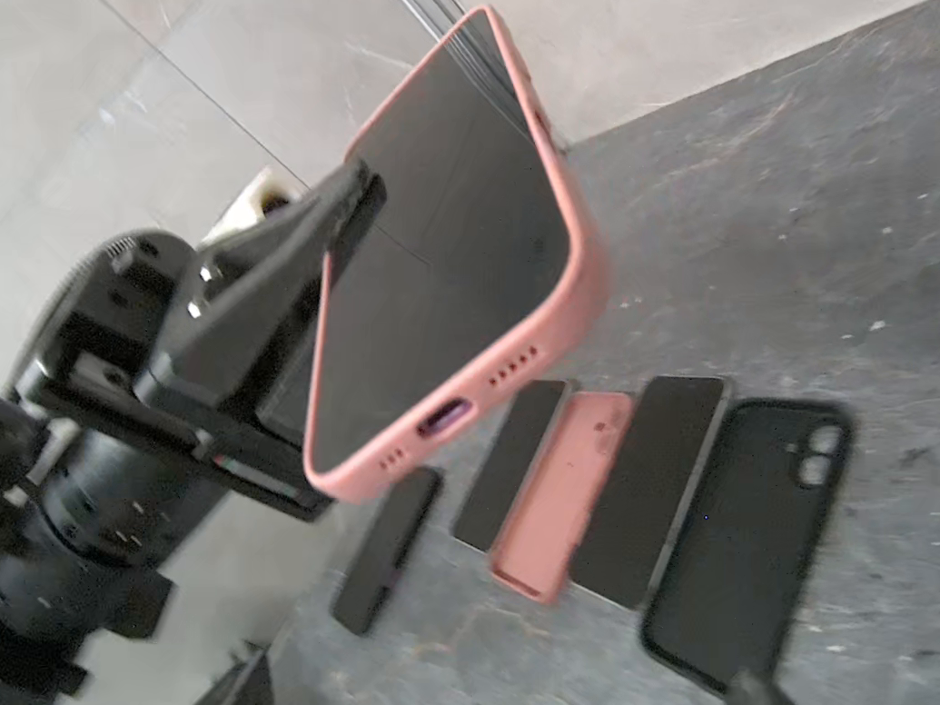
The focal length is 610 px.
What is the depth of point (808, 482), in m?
0.317
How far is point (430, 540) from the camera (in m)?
0.542
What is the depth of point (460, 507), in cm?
53.6
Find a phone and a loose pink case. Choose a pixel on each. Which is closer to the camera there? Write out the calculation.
Phone: pixel (446, 244), depth: about 13.2 cm
Loose pink case: pixel (559, 499), depth: about 44.5 cm
Comparison: 13.2 < 44.5
Closer: phone
